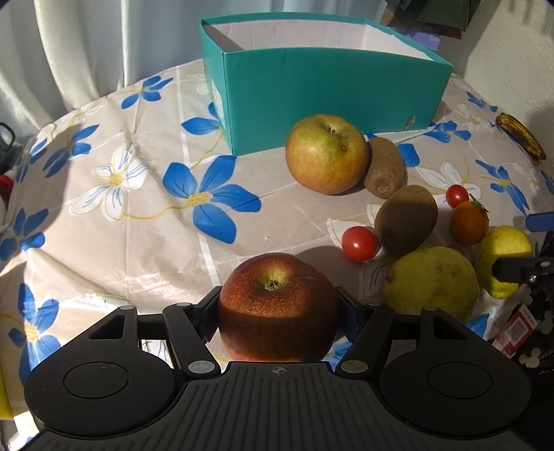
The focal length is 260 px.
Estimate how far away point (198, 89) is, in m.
0.334
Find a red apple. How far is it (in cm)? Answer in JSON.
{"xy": [277, 312], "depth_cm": 10.0}
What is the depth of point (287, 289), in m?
0.107
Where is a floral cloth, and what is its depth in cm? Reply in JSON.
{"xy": [131, 204], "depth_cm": 21.4}
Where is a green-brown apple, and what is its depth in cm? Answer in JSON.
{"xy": [325, 151], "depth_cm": 18.4}
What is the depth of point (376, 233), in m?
0.191
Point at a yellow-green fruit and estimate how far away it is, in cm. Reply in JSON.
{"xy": [437, 276], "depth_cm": 12.9}
